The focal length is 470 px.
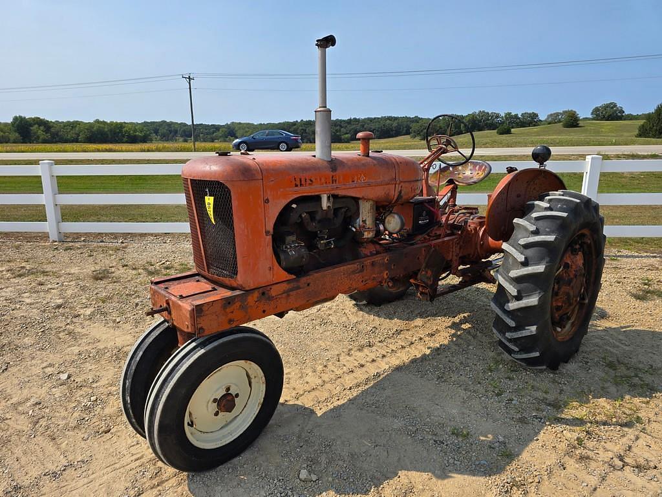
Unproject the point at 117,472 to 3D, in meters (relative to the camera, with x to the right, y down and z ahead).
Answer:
(-1.22, 1.27, 2.70)

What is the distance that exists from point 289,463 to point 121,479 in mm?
939

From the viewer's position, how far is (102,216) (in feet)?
33.5

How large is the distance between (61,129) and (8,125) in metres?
5.43

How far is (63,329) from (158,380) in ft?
8.42

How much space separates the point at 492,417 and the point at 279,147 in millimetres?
25326

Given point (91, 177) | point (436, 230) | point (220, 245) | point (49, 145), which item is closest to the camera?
point (220, 245)

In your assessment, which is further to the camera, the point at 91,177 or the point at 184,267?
the point at 91,177

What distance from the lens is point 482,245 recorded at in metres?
4.23

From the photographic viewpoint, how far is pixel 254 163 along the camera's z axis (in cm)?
272

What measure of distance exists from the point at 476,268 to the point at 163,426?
121 inches

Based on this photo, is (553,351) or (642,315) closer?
(553,351)

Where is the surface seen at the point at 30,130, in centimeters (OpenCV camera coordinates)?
(-2945, -1155, 4625)

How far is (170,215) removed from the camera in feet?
35.0

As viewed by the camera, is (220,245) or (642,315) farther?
(642,315)

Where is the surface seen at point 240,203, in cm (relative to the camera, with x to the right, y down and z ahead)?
(-51, -25, 265)

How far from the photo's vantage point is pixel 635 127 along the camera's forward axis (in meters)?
40.3

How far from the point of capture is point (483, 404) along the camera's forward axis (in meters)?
3.26

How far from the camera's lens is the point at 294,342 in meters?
4.21

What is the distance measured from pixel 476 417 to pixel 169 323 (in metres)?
2.06

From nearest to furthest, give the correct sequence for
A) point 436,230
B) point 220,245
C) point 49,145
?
point 220,245, point 436,230, point 49,145

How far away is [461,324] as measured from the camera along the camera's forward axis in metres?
4.53

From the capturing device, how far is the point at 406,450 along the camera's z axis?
2.82 m
